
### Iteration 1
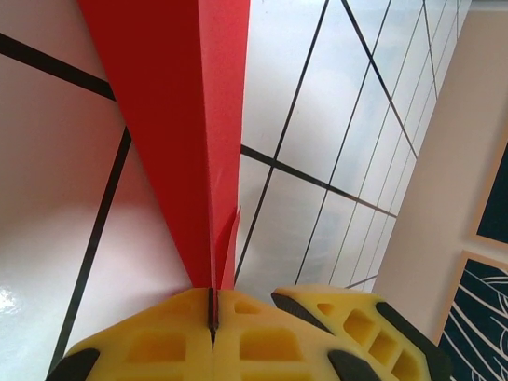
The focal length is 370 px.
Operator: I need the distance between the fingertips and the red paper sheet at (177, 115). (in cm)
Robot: about 5.3cm

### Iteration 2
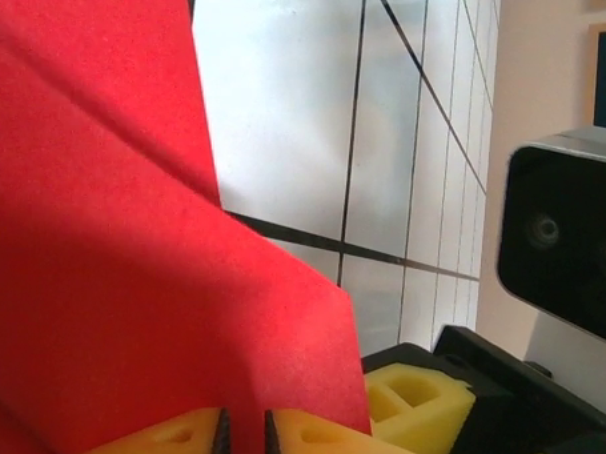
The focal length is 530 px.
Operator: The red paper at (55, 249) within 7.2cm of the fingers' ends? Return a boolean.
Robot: true

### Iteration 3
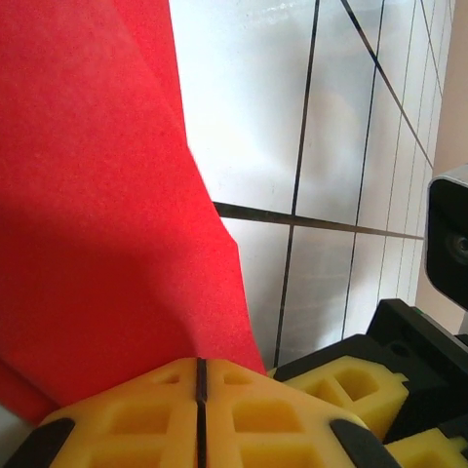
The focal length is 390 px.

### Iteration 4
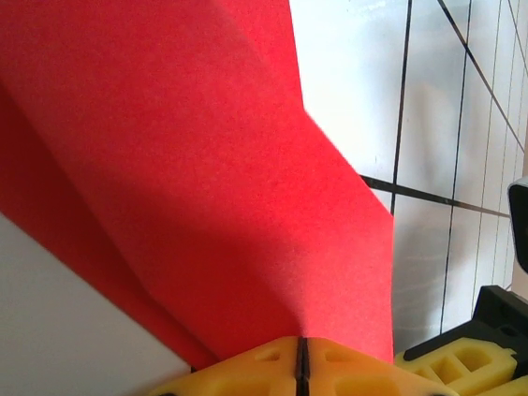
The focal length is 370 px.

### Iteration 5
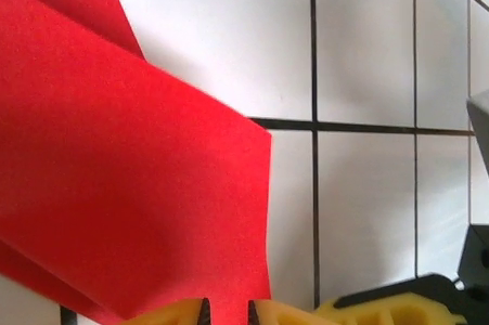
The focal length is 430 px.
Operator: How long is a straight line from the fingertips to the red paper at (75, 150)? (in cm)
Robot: about 5.0cm

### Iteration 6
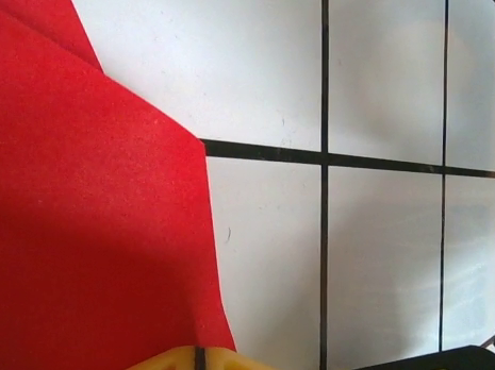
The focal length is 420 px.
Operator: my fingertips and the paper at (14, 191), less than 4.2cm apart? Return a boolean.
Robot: false
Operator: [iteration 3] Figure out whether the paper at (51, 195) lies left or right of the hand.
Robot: left
